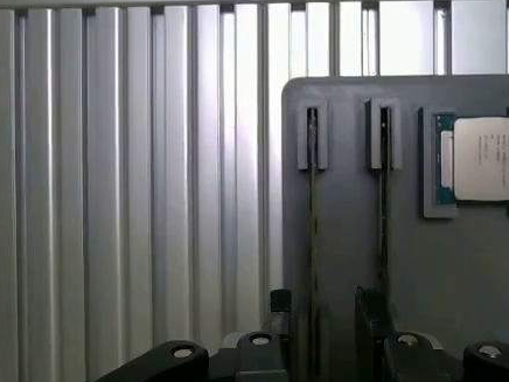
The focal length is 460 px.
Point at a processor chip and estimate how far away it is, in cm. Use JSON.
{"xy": [493, 162], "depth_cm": 23.0}
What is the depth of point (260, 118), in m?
0.259
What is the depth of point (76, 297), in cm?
26.3
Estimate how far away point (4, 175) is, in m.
0.265
